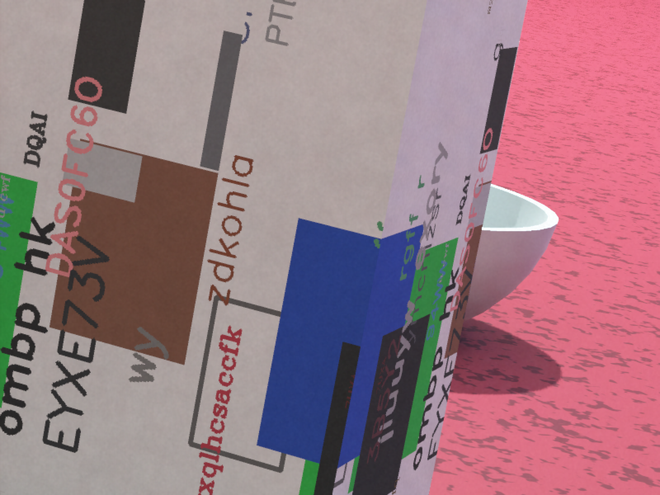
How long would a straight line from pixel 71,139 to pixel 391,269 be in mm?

approx. 59 millimetres

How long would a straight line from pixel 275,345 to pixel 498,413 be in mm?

approx. 202 millimetres

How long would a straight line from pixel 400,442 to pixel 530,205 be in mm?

approx. 265 millimetres

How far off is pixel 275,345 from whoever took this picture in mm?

approx. 379 millimetres

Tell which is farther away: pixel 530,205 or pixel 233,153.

pixel 530,205

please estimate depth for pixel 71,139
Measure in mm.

approx. 388 millimetres

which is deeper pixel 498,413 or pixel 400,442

pixel 498,413

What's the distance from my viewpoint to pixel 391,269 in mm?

approx. 380 millimetres

